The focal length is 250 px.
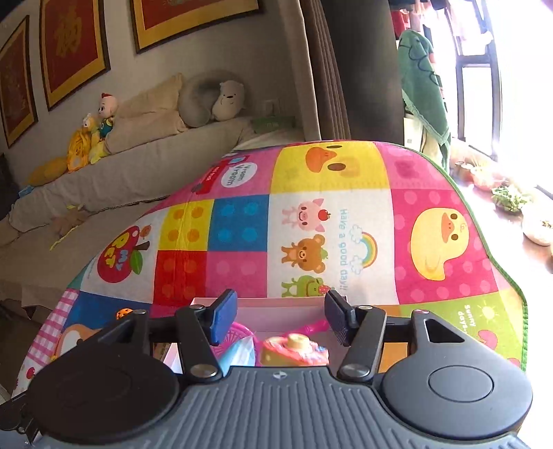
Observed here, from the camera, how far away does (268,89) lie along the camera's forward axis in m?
1.070

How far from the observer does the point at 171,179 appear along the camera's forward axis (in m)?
1.076

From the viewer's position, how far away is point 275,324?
30.8cm

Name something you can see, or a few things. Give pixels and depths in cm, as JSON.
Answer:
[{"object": "colourful mat", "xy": [329, 223], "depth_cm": 39.7}, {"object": "beige sofa", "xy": [145, 172], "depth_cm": 108.2}, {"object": "green towel", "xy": [421, 89], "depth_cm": 95.4}]

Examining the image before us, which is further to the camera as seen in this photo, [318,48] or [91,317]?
[318,48]

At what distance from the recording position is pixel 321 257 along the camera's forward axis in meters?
0.392

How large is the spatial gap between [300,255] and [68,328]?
46.9 centimetres

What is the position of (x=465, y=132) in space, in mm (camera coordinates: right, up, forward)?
(2112, 1154, 2204)

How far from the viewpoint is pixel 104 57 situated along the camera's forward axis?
96.5cm

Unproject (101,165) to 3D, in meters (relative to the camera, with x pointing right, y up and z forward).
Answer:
(-0.946, 0.360, 1.097)

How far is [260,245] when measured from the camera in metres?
0.406

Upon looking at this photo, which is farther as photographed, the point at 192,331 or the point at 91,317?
the point at 91,317

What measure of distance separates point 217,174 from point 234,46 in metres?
0.897

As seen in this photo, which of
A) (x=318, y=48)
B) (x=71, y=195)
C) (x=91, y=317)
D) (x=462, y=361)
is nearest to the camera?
(x=462, y=361)

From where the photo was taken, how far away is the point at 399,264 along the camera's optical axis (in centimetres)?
37.8

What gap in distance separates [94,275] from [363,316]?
534mm

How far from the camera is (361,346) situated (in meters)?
0.067

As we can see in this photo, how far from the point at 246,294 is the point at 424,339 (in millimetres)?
347
